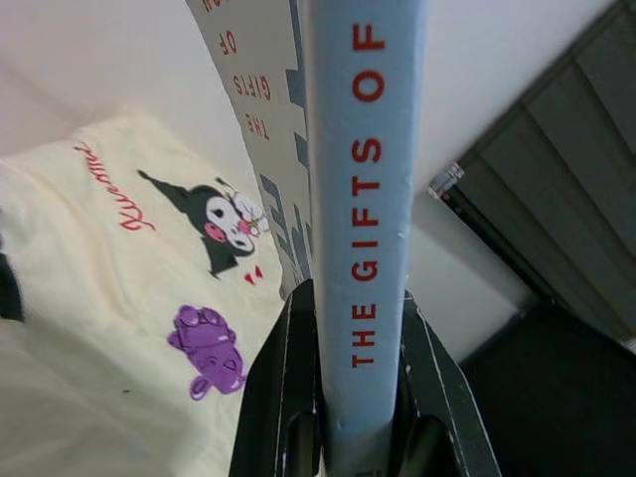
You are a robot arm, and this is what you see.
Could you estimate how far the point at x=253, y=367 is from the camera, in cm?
7.2 centimetres.
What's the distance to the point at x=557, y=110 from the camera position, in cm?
87.4 centimetres.
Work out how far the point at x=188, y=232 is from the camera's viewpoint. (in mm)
631 millimetres.
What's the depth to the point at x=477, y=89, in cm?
86.3 centimetres.
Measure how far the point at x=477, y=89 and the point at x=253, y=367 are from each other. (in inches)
36.4 inches.
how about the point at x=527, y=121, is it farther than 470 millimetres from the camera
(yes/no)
Yes.
